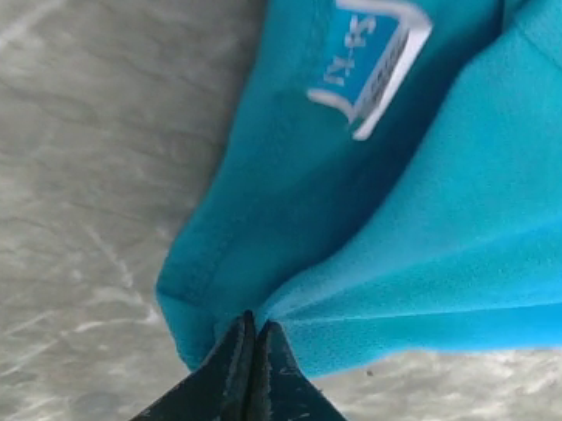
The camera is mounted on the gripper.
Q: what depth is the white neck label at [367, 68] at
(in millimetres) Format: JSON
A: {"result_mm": 129}
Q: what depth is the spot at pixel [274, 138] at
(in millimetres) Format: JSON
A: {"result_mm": 139}
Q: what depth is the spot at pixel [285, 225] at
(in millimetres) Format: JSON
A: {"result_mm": 155}
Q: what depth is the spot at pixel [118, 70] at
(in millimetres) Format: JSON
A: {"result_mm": 123}
